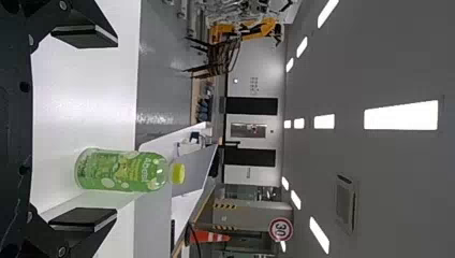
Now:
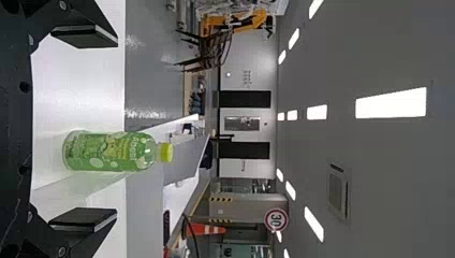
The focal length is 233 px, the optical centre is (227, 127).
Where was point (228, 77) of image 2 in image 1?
[235, 84]
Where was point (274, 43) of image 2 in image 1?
[282, 51]
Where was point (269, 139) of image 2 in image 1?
[275, 146]
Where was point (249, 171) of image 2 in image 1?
[254, 178]
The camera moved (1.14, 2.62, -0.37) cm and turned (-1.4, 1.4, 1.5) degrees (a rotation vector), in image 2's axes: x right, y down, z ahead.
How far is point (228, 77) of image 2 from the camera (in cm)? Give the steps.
In image 1: (235, 84)
Lens distortion: small
With the camera's turn undone = (235, 84) rotated by (1.4, -1.4, -1.5) degrees = (228, 78)
Parallax in y = 78 - 77 = 1 px, too small to triangulate
Depth: about 753.4 cm
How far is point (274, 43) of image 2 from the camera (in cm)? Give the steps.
In image 1: (282, 51)
Lens distortion: small
With the camera's turn undone = (282, 51) rotated by (1.4, -1.4, -1.5) degrees = (274, 44)
Parallax in y = 44 - 43 = 1 px, too small to triangulate
Depth: about 799.5 cm
